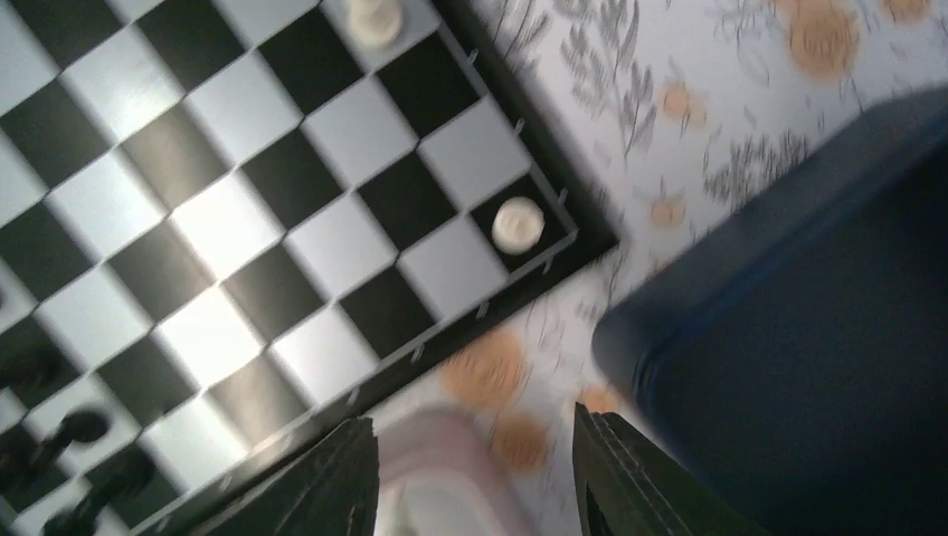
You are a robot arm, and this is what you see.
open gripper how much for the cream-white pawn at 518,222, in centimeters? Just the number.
1.9
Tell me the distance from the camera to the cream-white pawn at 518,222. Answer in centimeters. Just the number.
19.0
